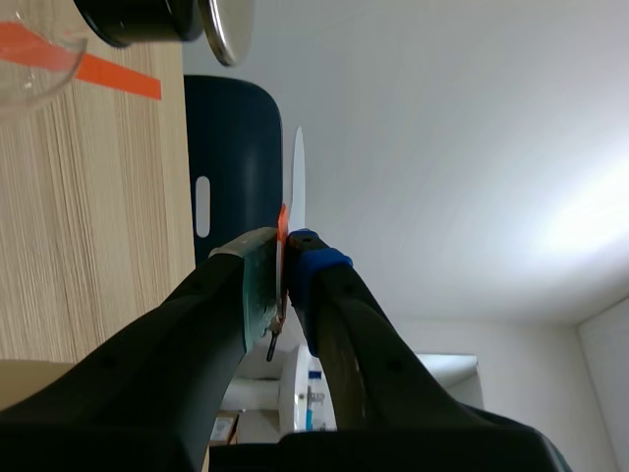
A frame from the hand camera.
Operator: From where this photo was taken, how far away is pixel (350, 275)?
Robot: Approx. 9.7 cm
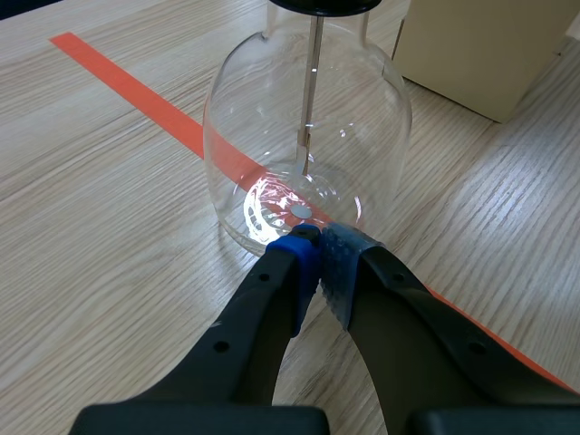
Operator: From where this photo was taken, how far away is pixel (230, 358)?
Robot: Approx. 6.3 cm
